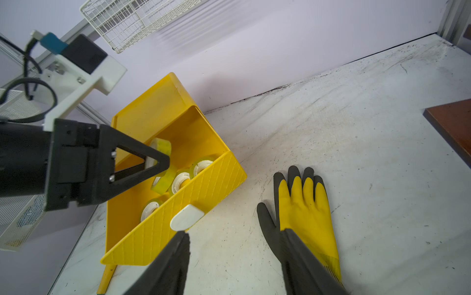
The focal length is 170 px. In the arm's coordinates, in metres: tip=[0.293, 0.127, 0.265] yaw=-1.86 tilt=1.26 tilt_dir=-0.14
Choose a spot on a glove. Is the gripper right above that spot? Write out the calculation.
Glove: pixel (303, 209)
Spot straight below the gripper: (300, 285)
Error right in the picture ≈ 0.035 m
Error up in the picture ≈ 0.096 m
Picture right, in the arm's axes = (cos(yaw), sin(yaw)) = (cos(-1.86), sin(-1.86)) = (-0.285, -0.958)
Picture up, in the arm's axes = (-sin(yaw), cos(yaw)) = (0.958, -0.285)
Move = error right * picture right + error up * picture up = 0.035 * (-0.285, -0.958) + 0.096 * (0.958, -0.285) = (0.082, -0.061) m
New position = tip + move = (0.293, 0.127) + (0.082, -0.061) = (0.375, 0.066) m
Distance to move = sqrt(0.082^2 + (-0.061)^2) = 0.102 m
Lined up (within 0.02 m)? 0.102 >= 0.02, so no
